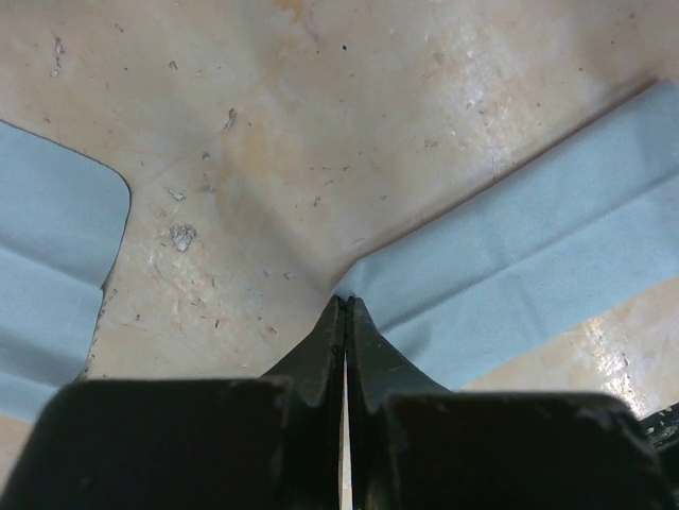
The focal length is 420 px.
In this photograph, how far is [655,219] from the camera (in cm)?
14.5

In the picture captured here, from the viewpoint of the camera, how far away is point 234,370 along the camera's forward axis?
0.16m

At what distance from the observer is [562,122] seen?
135 mm

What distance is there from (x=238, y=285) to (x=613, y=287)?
139 millimetres

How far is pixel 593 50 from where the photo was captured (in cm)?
12.9

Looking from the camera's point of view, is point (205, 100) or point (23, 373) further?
point (23, 373)

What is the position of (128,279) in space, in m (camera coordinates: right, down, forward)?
(-0.077, 0.009, 0.146)

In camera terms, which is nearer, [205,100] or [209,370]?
[205,100]

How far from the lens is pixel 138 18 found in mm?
121

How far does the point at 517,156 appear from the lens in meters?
0.14

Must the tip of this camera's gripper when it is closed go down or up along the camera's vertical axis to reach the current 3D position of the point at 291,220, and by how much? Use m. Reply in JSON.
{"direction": "up", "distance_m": 0.031}

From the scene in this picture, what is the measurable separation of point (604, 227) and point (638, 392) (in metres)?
0.08

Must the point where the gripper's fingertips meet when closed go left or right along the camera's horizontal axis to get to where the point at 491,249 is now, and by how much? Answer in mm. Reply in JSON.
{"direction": "right", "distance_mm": 51}

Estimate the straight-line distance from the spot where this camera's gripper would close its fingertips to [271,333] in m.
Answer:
0.03

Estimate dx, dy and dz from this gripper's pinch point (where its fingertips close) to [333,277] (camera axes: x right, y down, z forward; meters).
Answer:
(-0.005, -0.011, -0.001)

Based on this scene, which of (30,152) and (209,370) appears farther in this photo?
(209,370)

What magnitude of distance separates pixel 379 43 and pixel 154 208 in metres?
0.09

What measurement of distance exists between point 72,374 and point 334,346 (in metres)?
0.12

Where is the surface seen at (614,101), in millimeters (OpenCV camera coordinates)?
(88, -50, 134)

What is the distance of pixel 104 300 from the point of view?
14.8 cm

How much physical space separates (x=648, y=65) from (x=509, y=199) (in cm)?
5.9

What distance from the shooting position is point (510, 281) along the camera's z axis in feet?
0.49

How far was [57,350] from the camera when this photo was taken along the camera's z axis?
0.499 ft

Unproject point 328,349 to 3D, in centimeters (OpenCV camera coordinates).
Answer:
(-0.4, 2.2, 9.7)

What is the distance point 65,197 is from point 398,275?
0.12 m
